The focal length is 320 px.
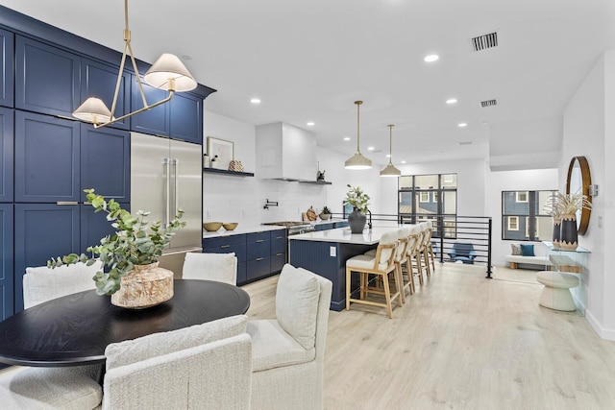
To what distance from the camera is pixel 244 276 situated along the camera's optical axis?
499 centimetres

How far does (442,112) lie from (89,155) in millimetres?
4788

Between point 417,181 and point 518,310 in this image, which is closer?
point 518,310

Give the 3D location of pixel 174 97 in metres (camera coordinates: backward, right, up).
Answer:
(-3.81, -1.57, 1.27)

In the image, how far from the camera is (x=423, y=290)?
15.5 ft

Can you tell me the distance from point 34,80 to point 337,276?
3.46 meters

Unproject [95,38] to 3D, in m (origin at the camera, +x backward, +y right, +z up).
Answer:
(-2.93, -1.92, 1.50)

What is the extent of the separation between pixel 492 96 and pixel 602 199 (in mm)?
1852

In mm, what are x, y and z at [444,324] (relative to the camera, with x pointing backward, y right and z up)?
(-3430, 1451, -1263)

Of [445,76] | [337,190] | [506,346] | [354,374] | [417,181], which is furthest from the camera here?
[417,181]

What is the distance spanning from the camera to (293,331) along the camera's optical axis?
1.88m

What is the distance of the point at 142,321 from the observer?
5.09ft

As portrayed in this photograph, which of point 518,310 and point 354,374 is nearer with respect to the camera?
point 354,374

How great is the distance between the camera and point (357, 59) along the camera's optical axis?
3281 millimetres

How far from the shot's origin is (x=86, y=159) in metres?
3.02

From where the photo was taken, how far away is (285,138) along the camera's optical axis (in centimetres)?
590

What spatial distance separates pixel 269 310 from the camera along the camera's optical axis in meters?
3.84

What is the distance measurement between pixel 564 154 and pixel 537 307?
261 centimetres

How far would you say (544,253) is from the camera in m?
9.81

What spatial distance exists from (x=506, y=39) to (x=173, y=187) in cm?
366

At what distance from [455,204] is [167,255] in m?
9.37

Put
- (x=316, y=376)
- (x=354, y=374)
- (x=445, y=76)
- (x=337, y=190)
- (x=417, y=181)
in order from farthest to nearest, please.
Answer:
(x=417, y=181) > (x=337, y=190) > (x=445, y=76) > (x=354, y=374) > (x=316, y=376)
